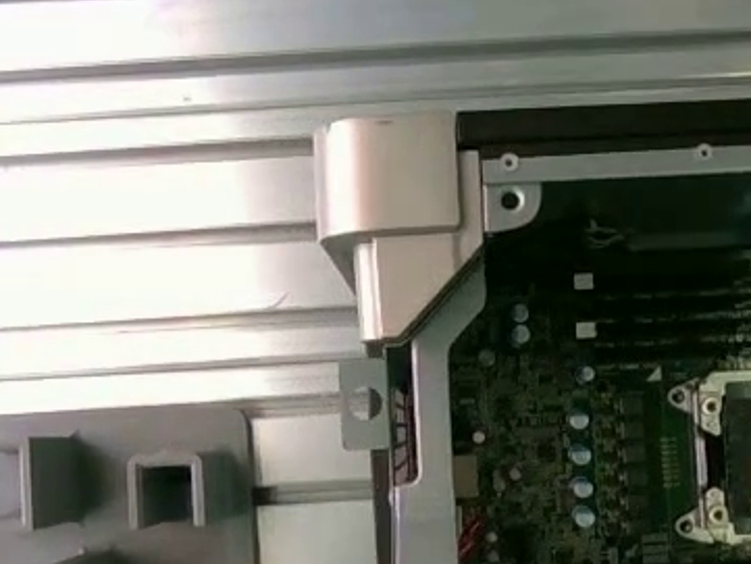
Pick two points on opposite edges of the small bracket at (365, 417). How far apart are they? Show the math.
Real size ≈ 2.5 cm
Endpoints: (365, 359), (365, 450)
Size in pixels = 450 - 359 = 91 px
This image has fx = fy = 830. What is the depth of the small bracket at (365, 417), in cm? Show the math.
Depth = focal length × real size / size in pixels = 830 × 2.5 / 91 = 22.8 cm
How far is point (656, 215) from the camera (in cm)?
29.2
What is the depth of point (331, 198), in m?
0.213
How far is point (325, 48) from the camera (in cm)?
38.0
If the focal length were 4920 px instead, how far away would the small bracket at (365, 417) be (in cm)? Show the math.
Depth = focal length × real size / size in pixels = 4920 × 2.5 / 91 = 135.2 cm
